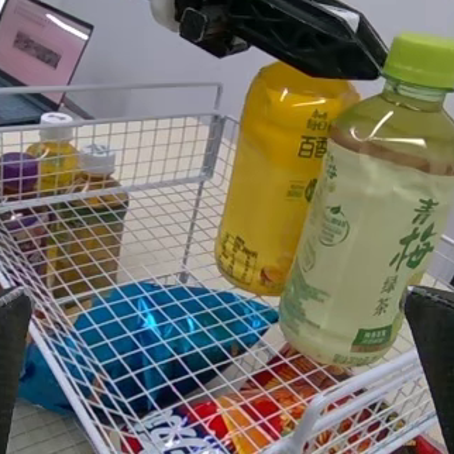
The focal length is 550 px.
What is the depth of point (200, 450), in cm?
29.3
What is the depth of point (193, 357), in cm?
37.9
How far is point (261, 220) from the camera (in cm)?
31.4
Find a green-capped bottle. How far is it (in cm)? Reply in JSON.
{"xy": [396, 162], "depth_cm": 22.3}
